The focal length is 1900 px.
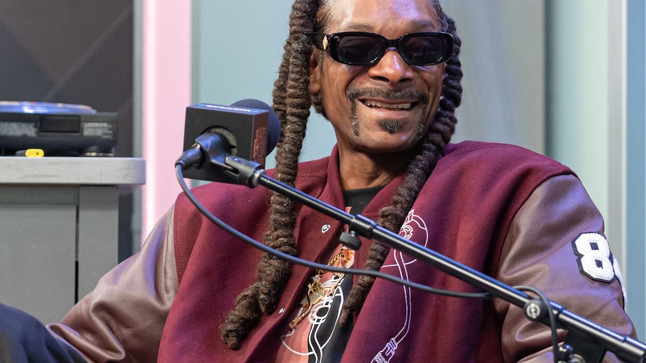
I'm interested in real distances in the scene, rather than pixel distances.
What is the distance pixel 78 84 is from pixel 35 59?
22 cm

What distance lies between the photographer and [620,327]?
9.37ft

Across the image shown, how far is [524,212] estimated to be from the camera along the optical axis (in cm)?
322

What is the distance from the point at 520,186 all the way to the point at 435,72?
1.56 feet

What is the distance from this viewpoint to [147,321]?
145 inches

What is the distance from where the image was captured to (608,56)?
5878mm

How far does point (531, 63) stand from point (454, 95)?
273 centimetres

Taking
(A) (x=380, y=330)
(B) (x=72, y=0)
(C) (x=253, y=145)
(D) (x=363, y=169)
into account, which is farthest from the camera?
(B) (x=72, y=0)

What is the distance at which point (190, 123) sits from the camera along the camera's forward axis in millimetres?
2576

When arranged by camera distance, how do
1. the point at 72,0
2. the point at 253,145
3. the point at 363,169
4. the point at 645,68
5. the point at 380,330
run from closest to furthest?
the point at 253,145 → the point at 380,330 → the point at 363,169 → the point at 645,68 → the point at 72,0

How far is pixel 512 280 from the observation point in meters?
3.14

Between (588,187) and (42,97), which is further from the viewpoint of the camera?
(42,97)

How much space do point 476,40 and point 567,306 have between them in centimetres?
370

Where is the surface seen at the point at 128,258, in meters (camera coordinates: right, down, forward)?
(-0.41, 0.16, 4.00)

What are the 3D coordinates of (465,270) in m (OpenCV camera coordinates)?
(0.17, 0.11, 2.27)

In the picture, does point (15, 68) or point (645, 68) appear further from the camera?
point (15, 68)

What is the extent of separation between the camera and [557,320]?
2.17m

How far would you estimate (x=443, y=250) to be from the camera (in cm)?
331

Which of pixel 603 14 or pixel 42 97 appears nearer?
pixel 603 14

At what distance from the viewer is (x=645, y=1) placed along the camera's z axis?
19.2 feet

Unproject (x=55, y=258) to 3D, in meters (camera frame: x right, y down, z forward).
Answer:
(-0.58, 0.17, 4.14)

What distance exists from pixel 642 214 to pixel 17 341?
139 inches

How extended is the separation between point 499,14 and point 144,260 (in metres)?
2.96
